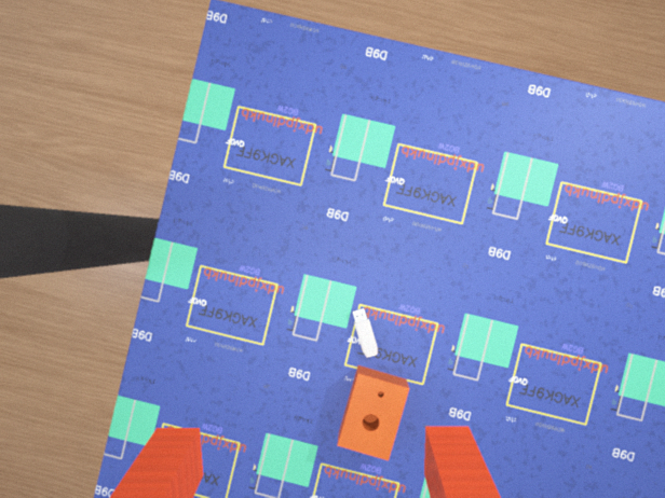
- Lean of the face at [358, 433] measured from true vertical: 89°
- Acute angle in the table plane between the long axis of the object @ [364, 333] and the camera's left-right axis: 73°
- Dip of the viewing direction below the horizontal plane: 86°
